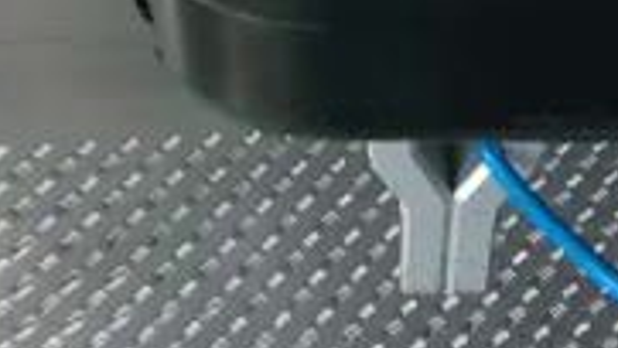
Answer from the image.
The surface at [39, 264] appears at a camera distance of 47.4 centimetres.
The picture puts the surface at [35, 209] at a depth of 48.8 centimetres.
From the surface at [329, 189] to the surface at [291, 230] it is 3.0 centimetres.
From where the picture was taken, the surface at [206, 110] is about 52.4 centimetres away.
